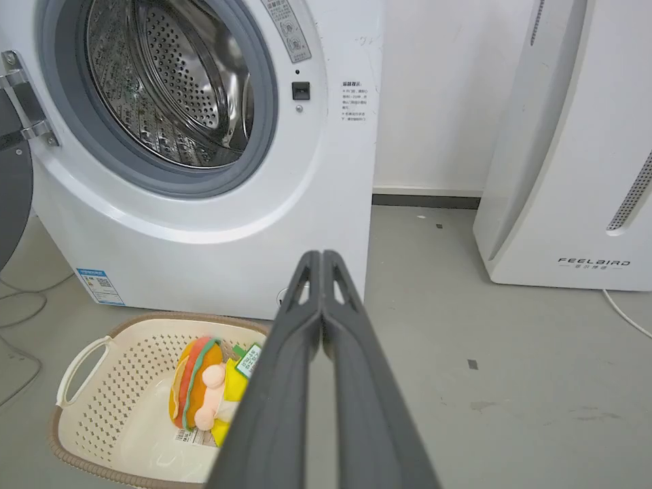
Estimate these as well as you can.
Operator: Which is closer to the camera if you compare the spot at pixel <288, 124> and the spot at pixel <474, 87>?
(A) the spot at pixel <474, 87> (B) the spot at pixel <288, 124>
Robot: B
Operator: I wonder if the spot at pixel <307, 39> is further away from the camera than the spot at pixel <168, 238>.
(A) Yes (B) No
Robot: B
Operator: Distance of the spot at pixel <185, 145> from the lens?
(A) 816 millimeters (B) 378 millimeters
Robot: A
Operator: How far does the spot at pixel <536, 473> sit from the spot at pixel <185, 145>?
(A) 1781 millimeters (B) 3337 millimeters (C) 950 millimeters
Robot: C
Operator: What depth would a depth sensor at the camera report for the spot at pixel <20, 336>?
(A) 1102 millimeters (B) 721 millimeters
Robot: B
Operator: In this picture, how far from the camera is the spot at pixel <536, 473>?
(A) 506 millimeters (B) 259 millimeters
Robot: A
